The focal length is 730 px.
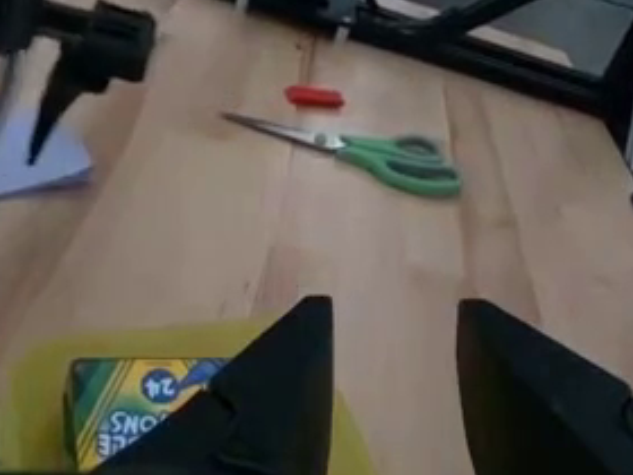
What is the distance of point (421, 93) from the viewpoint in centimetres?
71.0

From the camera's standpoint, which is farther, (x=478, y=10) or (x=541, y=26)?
(x=541, y=26)

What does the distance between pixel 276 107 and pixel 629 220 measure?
319 millimetres

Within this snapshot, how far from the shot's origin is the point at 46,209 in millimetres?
424

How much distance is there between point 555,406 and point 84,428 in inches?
9.68

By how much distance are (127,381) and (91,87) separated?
0.501 feet

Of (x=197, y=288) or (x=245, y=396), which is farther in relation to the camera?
(x=197, y=288)

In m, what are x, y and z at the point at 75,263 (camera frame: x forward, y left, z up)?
(0.398, 0.129, -0.014)

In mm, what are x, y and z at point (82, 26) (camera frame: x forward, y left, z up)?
(360, 115, 104)

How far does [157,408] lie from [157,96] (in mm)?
316

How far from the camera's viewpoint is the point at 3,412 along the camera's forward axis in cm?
31.6

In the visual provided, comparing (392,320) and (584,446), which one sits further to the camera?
(392,320)

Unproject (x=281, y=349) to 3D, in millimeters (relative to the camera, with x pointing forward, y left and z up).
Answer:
(86, 4, -13)

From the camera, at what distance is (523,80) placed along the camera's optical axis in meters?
0.788

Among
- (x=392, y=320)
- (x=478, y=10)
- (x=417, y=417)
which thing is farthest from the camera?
(x=478, y=10)

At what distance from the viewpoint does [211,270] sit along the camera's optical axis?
425mm

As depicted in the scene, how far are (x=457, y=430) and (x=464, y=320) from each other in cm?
30.0

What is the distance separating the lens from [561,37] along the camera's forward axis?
317.7 centimetres

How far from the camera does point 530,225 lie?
1.872 ft

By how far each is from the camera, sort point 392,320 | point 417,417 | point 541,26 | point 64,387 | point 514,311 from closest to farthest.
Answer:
point 64,387
point 417,417
point 392,320
point 514,311
point 541,26

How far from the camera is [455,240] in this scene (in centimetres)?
52.3

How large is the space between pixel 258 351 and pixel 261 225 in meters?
0.389

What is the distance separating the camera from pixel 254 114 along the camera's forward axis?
58.0 cm
